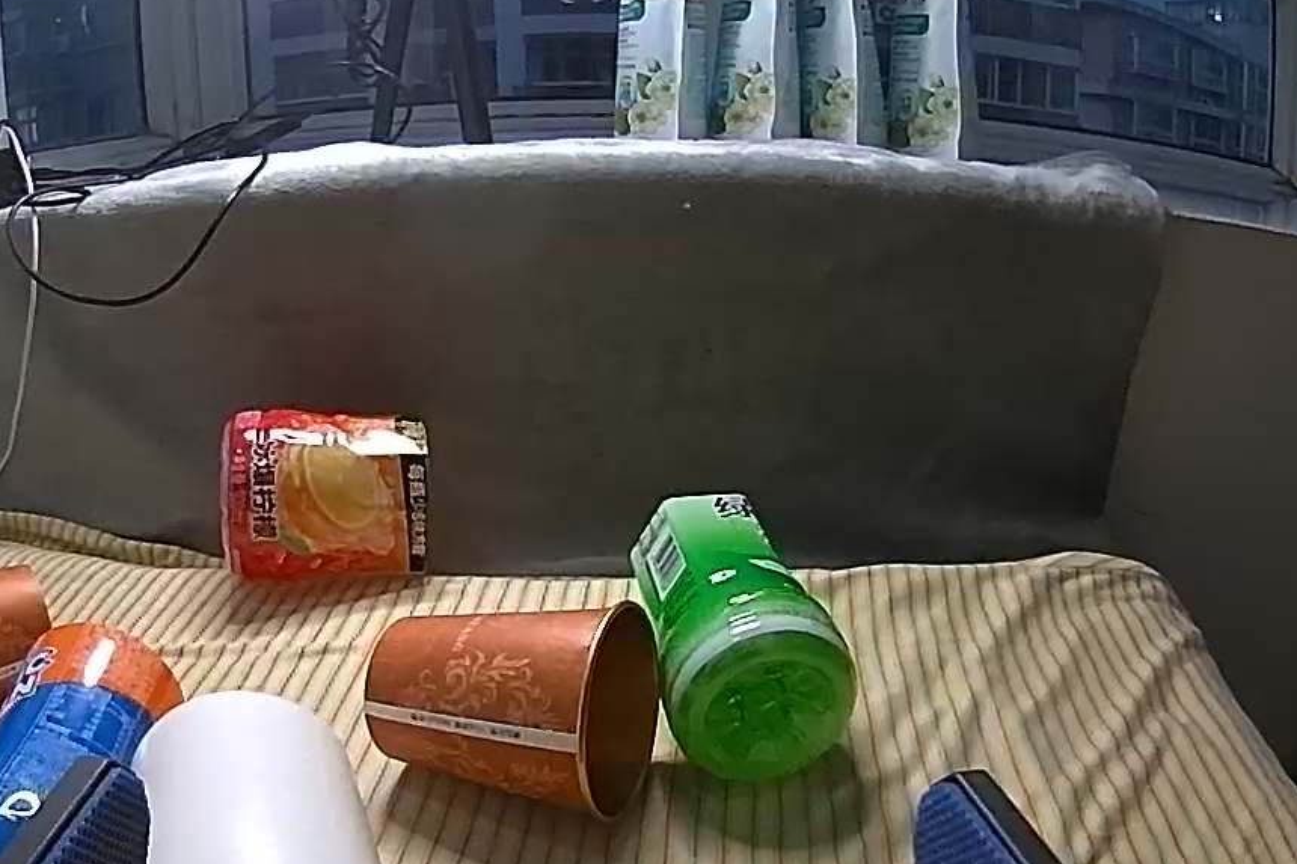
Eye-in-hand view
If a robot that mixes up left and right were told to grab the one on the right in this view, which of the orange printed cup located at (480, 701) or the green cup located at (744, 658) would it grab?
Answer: the orange printed cup
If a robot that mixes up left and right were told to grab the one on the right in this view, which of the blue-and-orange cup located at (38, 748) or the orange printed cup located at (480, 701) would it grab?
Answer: the blue-and-orange cup
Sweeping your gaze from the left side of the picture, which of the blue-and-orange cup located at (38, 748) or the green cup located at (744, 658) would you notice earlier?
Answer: the blue-and-orange cup
